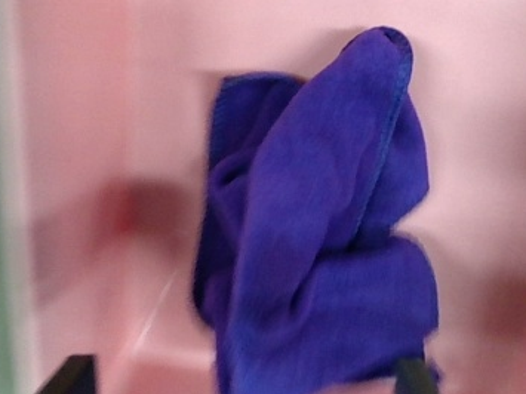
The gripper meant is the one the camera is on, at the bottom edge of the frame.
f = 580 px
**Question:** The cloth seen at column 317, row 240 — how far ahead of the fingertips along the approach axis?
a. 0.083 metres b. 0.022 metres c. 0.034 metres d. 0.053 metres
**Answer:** a. 0.083 metres

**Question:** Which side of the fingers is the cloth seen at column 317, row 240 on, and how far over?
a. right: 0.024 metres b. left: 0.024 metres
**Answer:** a. right: 0.024 metres

